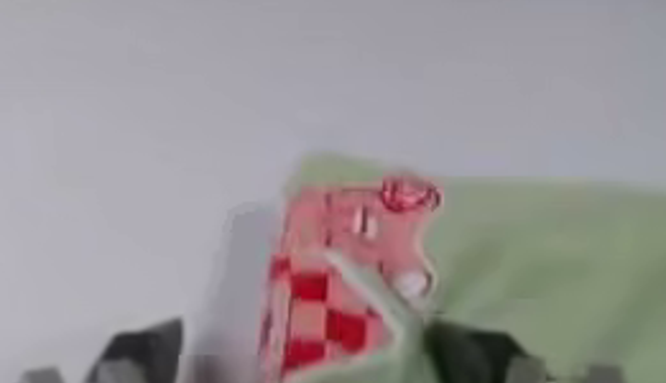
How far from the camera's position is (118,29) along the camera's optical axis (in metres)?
0.418

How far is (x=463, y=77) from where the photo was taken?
0.427m

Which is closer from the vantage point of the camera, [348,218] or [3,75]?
[348,218]

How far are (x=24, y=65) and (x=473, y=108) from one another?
8.26 inches

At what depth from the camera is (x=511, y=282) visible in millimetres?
277

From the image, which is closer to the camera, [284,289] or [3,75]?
[284,289]

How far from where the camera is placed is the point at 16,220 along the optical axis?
0.277 m

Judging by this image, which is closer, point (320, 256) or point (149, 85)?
point (320, 256)

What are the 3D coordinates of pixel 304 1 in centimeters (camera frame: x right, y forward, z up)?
(-1.7, 48.6, 11.1)

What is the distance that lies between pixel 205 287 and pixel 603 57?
0.988 ft

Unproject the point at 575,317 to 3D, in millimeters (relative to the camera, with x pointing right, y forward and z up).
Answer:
(75, 270, -39)

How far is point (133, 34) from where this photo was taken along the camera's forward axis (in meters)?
0.417

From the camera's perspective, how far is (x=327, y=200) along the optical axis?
0.986 feet

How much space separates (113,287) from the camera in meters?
0.257

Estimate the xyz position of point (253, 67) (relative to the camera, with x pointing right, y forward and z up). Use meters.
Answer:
(-0.039, 0.401, 0.060)

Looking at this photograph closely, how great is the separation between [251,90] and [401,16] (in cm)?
14.2

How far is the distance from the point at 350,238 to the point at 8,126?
149mm

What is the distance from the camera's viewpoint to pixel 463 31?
47.8 cm

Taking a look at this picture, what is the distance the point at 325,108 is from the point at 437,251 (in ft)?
0.378

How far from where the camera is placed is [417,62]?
43.5 centimetres

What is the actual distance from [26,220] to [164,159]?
6.3cm
